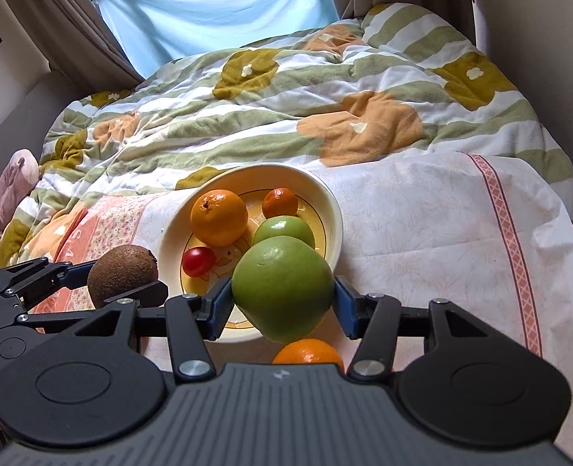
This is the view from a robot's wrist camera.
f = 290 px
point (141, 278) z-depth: 18.8 cm
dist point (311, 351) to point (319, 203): 15.1 cm
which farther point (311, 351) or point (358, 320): Point (311, 351)
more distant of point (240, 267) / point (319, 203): Point (319, 203)
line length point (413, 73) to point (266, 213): 60.9 cm
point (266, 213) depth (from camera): 30.1 cm
